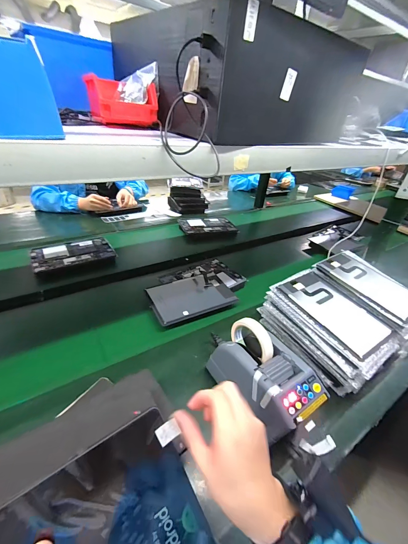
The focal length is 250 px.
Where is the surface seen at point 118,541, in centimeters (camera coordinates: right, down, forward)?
(-12.5, 39.3, 36.5)

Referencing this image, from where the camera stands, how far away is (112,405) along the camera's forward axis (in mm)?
407

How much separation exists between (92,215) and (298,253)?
1026 millimetres

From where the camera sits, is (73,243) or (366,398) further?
(73,243)

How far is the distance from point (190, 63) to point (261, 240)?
0.923m

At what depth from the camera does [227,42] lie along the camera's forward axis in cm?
33.9

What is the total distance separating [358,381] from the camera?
53.5 centimetres

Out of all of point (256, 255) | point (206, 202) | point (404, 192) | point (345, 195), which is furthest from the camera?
point (345, 195)

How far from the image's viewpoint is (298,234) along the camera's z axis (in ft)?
4.190

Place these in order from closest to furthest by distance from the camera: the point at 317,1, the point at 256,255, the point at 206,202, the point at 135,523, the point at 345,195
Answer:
the point at 135,523 < the point at 317,1 < the point at 256,255 < the point at 206,202 < the point at 345,195

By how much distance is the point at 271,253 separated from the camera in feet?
4.107

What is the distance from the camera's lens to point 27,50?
258mm

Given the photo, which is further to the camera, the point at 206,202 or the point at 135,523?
the point at 206,202

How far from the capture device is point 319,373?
602 millimetres

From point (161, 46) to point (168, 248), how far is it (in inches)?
27.71

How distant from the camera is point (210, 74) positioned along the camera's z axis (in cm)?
37.7

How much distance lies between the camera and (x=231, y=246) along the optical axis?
4.053 feet

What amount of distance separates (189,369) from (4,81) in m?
0.563

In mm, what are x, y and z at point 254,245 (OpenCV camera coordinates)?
(253, -133, 1246)

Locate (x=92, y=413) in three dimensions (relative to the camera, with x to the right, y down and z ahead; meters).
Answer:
(-0.176, 0.224, 0.397)

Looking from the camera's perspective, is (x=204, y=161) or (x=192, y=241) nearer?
(x=204, y=161)

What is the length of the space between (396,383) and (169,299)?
0.620m

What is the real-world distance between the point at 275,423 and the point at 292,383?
0.071 m
